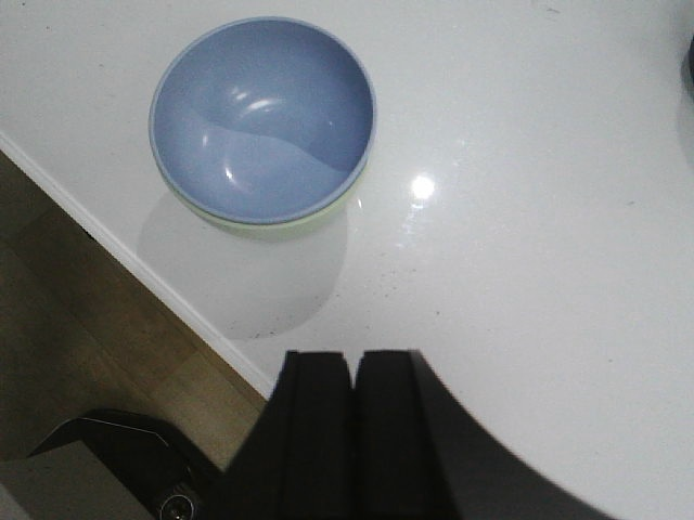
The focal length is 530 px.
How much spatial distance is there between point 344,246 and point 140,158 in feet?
0.53

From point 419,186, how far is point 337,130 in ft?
0.24

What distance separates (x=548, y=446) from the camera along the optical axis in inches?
12.41

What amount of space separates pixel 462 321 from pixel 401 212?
86mm

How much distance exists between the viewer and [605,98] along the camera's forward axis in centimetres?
42.6

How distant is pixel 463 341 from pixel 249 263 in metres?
0.15

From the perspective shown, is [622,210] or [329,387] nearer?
[329,387]

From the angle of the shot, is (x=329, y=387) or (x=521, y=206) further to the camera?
(x=521, y=206)

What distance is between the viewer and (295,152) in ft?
1.22

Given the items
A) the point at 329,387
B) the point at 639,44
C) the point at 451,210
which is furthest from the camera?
the point at 639,44

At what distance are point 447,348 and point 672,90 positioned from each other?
0.954 ft

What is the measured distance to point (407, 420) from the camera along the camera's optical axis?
93 mm

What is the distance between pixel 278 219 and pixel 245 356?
94 millimetres

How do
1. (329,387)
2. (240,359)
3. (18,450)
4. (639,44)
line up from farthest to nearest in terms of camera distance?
(18,450)
(639,44)
(240,359)
(329,387)

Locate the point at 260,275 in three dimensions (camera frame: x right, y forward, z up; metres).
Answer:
(-0.055, 0.353, -0.019)

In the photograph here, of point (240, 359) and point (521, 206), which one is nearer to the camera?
point (240, 359)

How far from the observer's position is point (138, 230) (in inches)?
14.33

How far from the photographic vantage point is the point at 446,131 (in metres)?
0.41

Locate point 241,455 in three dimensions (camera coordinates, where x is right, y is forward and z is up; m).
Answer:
(-0.015, 0.081, -0.031)

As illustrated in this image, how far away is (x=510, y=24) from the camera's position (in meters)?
0.46

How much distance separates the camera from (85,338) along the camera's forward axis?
1.07 metres

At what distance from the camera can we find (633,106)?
42.4 centimetres

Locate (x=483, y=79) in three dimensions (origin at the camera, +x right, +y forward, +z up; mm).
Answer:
(112, 430, 134)
